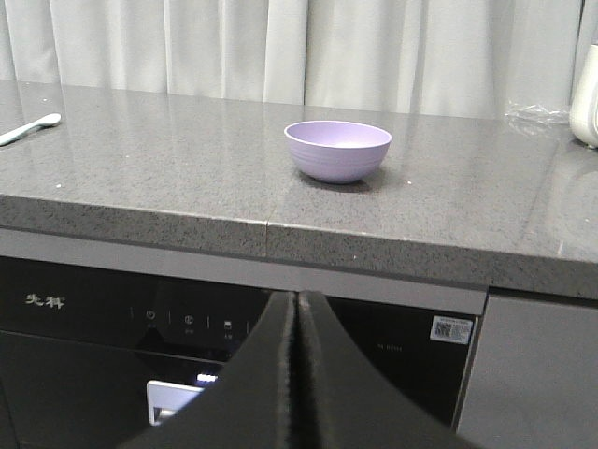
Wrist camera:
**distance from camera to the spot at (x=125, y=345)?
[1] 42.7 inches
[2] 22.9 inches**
2

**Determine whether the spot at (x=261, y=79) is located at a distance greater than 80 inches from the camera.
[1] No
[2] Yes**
1

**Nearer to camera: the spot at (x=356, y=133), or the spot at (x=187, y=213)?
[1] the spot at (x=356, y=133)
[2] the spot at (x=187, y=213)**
2

